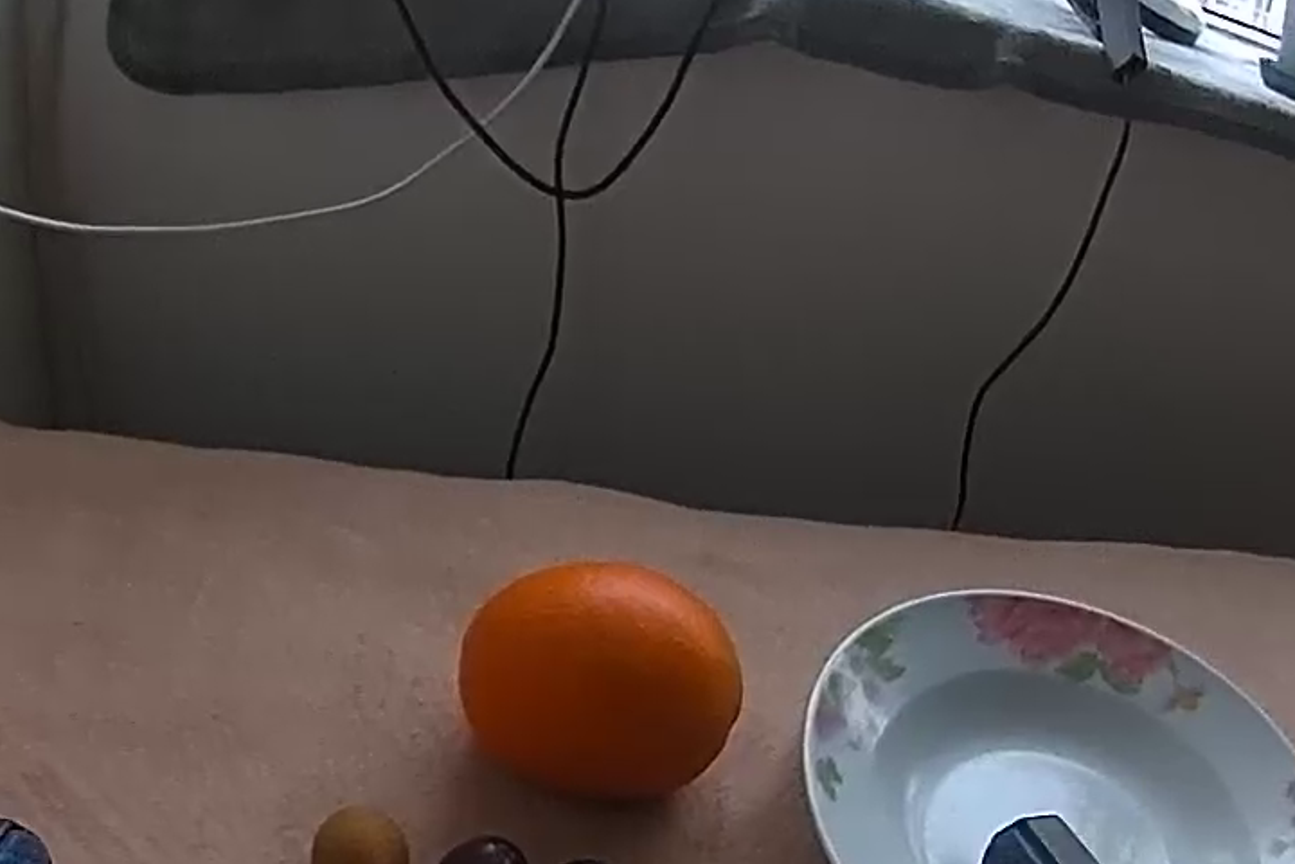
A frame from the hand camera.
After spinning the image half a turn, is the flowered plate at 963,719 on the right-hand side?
No
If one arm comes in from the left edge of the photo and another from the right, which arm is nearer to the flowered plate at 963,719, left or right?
Right
